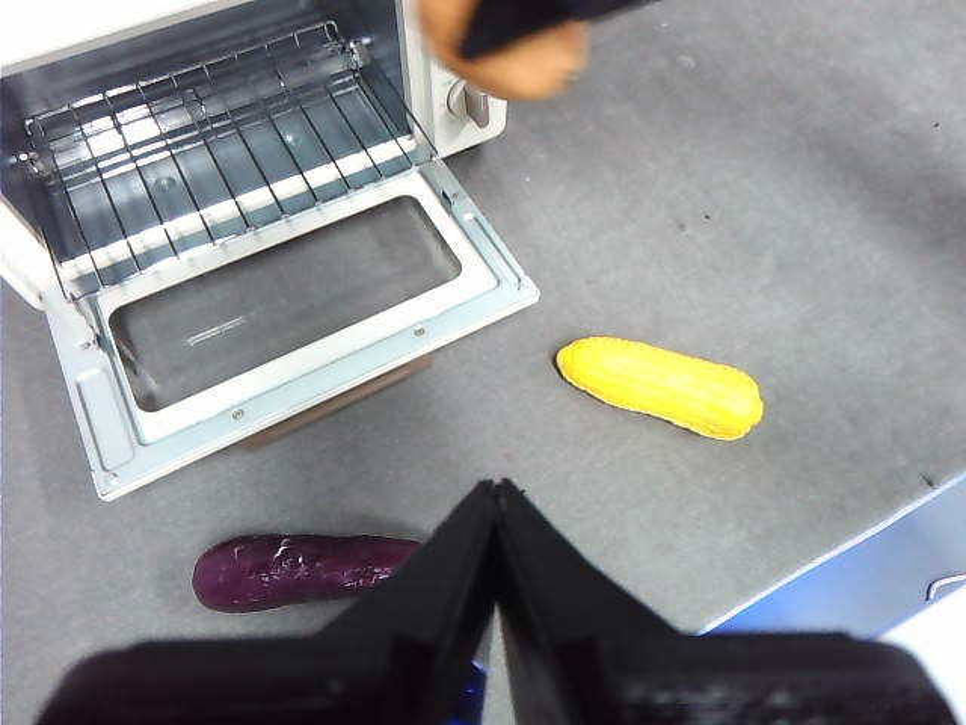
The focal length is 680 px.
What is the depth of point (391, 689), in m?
0.055
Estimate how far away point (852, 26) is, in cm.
66.9
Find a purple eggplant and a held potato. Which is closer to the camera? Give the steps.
Purple eggplant: pixel (295, 571), depth ≈ 38.1 cm
Held potato: pixel (513, 50), depth ≈ 24.6 cm
Depths: 24.6 < 38.1
Closer to the camera: held potato
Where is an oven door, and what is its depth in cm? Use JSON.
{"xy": [287, 295], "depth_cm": 51.6}
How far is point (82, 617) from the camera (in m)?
0.410
